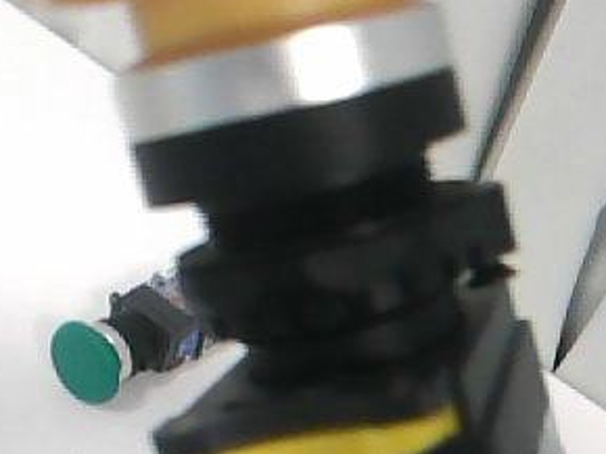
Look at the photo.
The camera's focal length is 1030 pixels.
I'd like the distance from the camera to the green button. [cm]
Answer: ~44.8 centimetres
Is the green button's width under 9 centimetres? Answer yes or no.
Answer: yes
